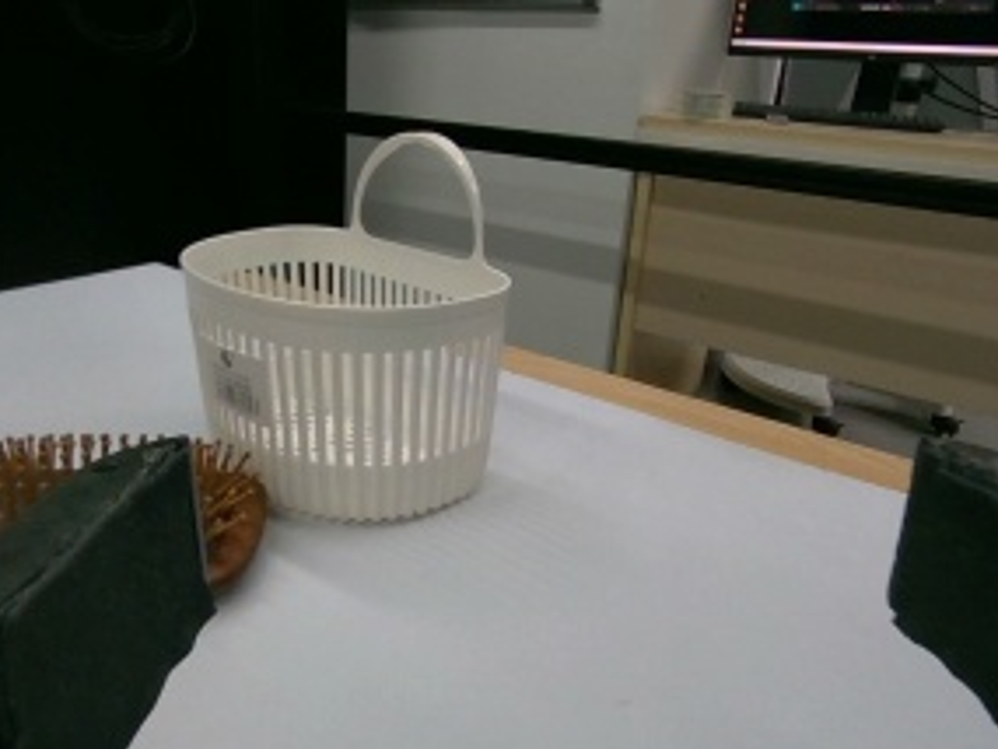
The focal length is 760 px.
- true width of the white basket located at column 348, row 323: 0.141 m
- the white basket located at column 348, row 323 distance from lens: 0.287 m
